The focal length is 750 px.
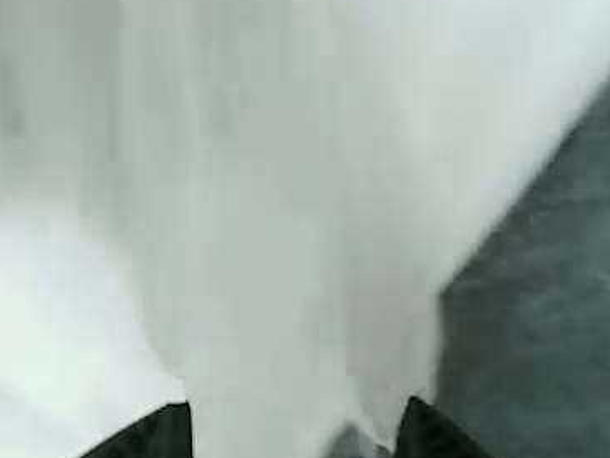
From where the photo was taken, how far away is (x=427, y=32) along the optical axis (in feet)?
0.486

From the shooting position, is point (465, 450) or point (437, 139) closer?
point (465, 450)

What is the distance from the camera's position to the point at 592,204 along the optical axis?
15.9cm

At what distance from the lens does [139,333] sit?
160 millimetres

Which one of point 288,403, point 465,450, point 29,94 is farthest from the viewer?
point 288,403

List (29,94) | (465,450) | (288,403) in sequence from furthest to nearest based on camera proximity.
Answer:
(288,403)
(29,94)
(465,450)

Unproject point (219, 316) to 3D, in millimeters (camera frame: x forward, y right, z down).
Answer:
(159, -18, 19)

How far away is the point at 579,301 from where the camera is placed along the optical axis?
0.541 feet

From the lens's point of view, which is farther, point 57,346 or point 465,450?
point 57,346

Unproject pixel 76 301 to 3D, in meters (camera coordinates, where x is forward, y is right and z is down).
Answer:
(0.157, -0.049, 0.015)

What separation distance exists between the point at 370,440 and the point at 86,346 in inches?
2.66

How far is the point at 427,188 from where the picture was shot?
0.510 ft

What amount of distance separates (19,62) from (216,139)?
0.040m

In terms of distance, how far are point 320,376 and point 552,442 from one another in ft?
0.183

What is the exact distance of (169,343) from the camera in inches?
6.34

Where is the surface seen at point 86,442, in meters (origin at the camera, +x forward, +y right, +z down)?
(0.166, -0.050, 0.049)

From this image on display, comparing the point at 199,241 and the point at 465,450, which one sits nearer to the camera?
the point at 465,450

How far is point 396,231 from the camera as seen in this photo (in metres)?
0.157

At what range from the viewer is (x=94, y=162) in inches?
5.89

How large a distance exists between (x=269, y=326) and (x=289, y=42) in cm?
5.8

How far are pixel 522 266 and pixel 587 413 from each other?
40 mm

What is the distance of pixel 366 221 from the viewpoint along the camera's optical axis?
155 millimetres

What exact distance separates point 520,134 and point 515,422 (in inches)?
2.54
